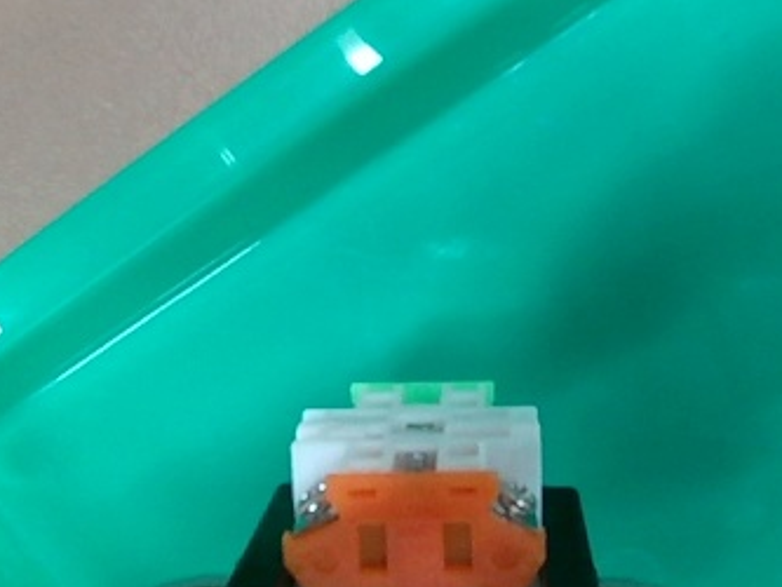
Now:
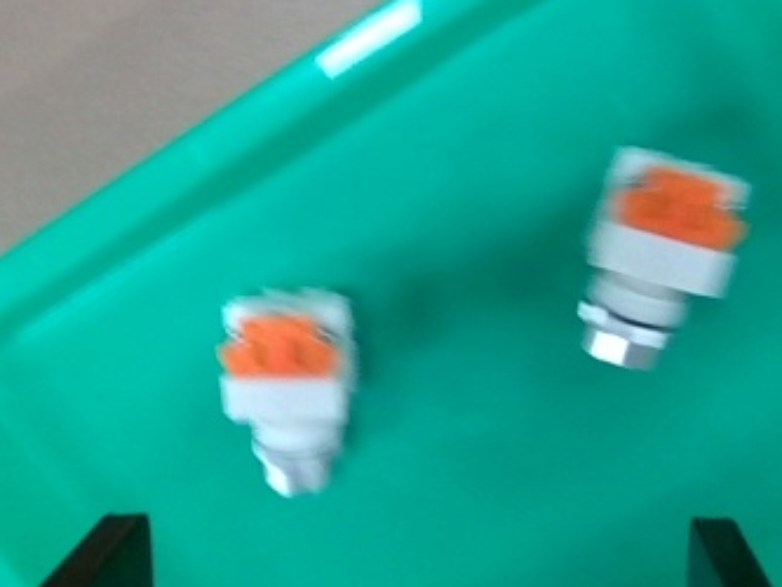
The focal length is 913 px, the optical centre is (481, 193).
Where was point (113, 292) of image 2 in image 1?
[179, 319]
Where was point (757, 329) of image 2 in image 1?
out of view
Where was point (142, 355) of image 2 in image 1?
[223, 418]
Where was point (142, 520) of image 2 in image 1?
on the gripper
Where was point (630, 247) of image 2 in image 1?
out of view
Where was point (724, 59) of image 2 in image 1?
out of view
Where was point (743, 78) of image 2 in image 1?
out of view
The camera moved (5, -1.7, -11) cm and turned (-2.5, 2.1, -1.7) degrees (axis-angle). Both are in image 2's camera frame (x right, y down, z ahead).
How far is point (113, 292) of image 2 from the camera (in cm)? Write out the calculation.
Same point in image 1: (179, 319)
Lens distortion: small
Without the rotation = (179, 319) rotated by (2.5, -2.1, 1.7) degrees = (140, 270)
Disparity in x = 140 − 113 = 27 px
Pixels from centre = 140 − 481 = -341 px
Depth = (focal length × move right − pixels from centre × move ahead) ÷ disparity = (913 × 5 − (-341) × (-11)) ÷ 27 = (4565 − 3751) ÷ 27 = 814 ÷ 27 = 30.1 cm
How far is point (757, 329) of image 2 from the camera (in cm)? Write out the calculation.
Same point in image 1: out of view, so can't triangulate
Depth by eye ≈ 29.8 cm
